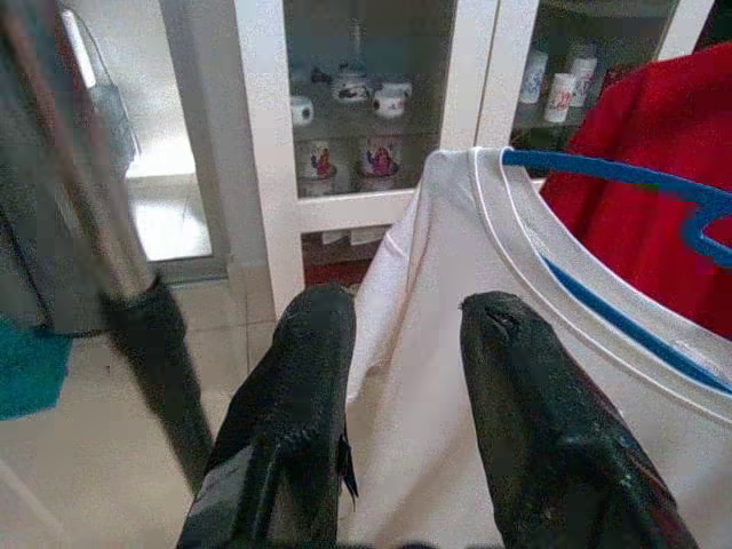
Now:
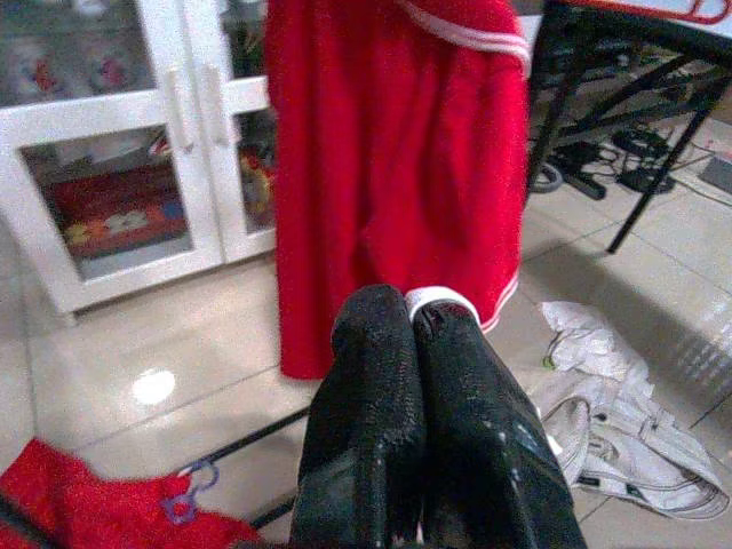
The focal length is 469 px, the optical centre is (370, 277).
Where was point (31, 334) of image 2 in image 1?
hidden
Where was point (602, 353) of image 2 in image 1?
out of view
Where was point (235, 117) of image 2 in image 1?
hidden
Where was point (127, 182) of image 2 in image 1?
hidden
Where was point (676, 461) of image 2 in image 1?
out of view
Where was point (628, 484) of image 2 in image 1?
out of view
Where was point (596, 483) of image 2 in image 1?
out of view
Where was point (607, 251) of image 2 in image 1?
out of view
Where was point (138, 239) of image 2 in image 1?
hidden
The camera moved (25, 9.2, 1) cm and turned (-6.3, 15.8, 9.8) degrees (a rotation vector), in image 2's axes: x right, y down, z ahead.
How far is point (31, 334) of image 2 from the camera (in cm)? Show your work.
Match in image 1: hidden, so can't triangulate
Estimated depth ≈ 98.1 cm
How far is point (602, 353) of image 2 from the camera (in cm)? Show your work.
Match in image 1: out of view, so can't triangulate
Estimated depth ≈ 102.6 cm
